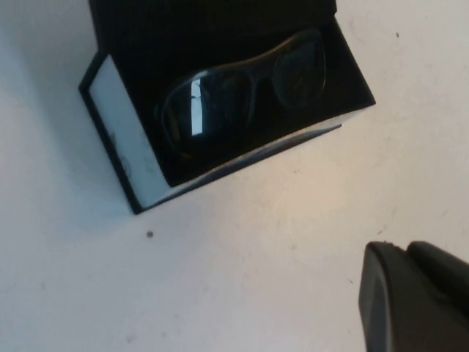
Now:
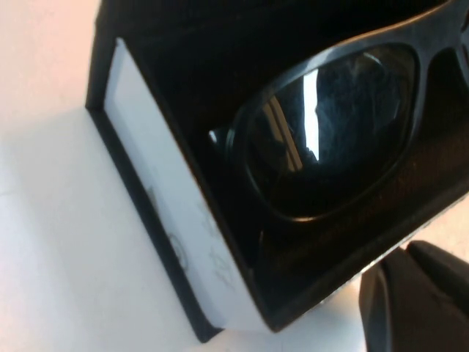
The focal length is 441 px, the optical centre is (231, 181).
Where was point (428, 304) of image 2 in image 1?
on the gripper
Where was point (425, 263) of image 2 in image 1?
on the gripper
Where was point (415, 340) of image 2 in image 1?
on the gripper
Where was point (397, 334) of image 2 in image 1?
on the gripper
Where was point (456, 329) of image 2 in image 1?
on the gripper
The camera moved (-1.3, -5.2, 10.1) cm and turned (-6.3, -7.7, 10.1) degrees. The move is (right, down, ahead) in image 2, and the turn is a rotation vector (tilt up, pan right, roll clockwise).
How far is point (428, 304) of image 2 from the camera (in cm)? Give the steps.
Same point in image 1: it moves with the camera, so can't triangulate
Estimated depth ≈ 7.8 cm
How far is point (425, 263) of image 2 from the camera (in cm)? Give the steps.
Same point in image 1: it moves with the camera, so can't triangulate
Estimated depth ≈ 9.6 cm
